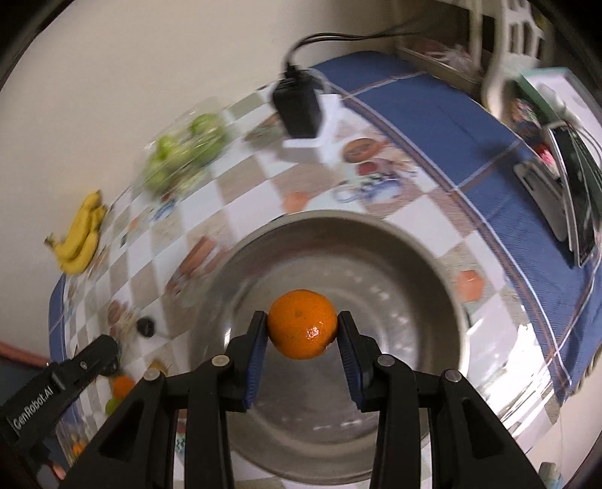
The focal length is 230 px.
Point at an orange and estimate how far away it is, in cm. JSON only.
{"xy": [301, 318], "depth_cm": 10.3}
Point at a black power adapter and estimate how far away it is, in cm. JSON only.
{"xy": [293, 97], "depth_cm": 18.6}
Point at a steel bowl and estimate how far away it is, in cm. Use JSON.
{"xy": [304, 430], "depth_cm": 16.7}
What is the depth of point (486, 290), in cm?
16.0
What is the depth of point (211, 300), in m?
0.21
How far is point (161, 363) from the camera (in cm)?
23.2
